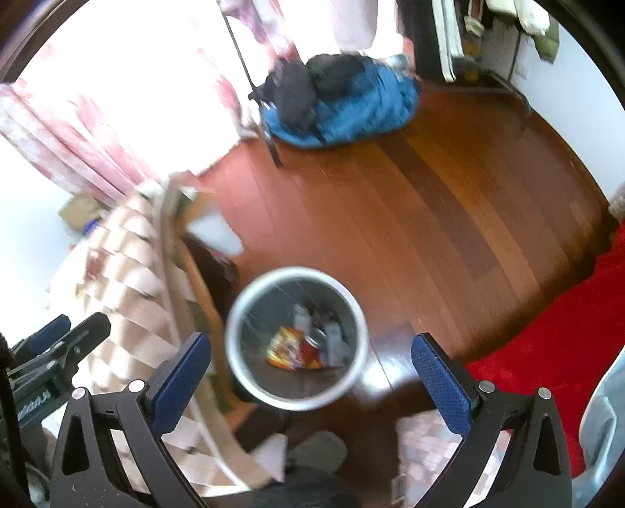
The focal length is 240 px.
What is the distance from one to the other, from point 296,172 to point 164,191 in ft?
1.703

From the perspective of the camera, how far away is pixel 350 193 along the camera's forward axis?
76.7 centimetres

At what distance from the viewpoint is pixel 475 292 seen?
578 mm

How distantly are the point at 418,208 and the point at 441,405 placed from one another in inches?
28.81

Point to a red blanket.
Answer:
(547, 343)

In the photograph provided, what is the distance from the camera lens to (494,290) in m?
0.563

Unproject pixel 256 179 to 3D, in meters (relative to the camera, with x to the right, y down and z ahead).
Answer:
(-0.207, -0.336, 0.877)

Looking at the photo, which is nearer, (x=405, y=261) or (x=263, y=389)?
(x=263, y=389)

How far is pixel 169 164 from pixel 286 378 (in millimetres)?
1064

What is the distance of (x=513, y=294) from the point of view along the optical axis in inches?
21.31

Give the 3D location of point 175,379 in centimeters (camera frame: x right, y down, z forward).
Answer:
(-5.0, 4.2, 7.2)

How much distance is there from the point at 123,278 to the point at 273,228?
52.9cm

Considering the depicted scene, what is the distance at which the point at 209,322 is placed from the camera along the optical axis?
42.7 centimetres

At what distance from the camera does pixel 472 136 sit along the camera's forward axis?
2.470 feet

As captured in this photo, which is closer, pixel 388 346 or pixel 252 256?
pixel 388 346

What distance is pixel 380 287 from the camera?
64.7cm

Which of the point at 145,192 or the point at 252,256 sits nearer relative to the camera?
the point at 145,192

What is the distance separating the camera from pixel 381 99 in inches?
25.14

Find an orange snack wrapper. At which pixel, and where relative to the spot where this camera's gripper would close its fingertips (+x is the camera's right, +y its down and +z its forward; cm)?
(283, 348), offset (-6.4, 15.5, 40.8)
